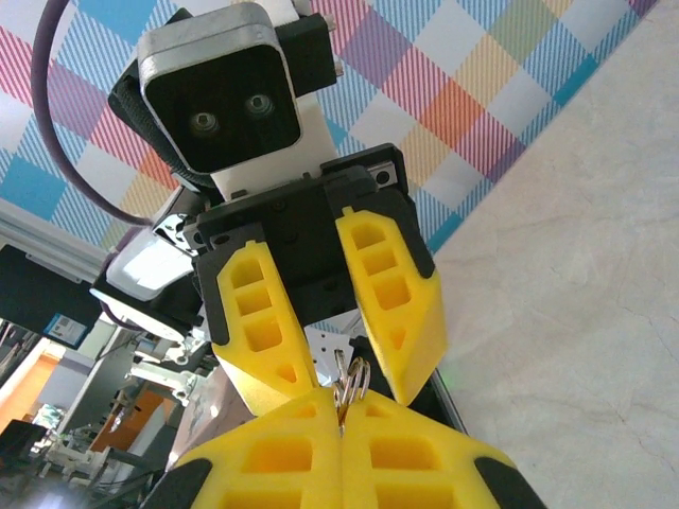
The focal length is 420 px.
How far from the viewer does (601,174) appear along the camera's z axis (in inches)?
21.41

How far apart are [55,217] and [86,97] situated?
0.735ft

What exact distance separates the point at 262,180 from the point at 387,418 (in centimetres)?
14.2

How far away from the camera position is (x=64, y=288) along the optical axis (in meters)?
0.85

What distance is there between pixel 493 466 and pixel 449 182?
78.1 cm

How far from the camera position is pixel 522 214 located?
2.071ft

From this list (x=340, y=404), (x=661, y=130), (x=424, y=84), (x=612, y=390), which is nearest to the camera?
(x=340, y=404)

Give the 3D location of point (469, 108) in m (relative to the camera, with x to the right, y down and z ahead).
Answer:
(0.240, -0.262, 0.739)

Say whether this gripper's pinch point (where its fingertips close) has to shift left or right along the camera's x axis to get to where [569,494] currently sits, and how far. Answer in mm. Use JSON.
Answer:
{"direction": "right", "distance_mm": 215}

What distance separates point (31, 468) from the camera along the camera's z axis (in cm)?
259.9

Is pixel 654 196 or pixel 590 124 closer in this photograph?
pixel 654 196

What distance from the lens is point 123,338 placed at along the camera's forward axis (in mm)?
954

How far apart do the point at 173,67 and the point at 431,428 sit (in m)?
0.12

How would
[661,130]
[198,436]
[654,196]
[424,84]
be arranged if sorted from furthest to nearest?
[198,436] > [424,84] > [661,130] > [654,196]

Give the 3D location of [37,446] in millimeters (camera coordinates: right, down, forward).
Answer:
(-2032, 1309, 2827)

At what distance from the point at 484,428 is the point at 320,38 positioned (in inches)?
19.53

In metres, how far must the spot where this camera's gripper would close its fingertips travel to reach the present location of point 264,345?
0.05

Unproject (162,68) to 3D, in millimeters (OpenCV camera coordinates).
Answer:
(-49, -53, 118)

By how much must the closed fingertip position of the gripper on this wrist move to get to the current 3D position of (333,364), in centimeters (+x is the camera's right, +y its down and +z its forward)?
(-0.3, 9.9, 42.2)

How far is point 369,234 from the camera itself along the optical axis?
0.491 ft

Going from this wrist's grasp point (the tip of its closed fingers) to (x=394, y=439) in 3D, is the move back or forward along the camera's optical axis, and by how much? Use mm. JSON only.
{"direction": "back", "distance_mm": 22}

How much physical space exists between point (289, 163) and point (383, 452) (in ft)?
0.48

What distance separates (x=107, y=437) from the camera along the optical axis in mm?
3437

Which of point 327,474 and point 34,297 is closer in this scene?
point 327,474

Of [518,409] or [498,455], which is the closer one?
[498,455]

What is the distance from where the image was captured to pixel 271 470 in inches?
2.89

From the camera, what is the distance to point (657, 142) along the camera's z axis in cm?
49.7
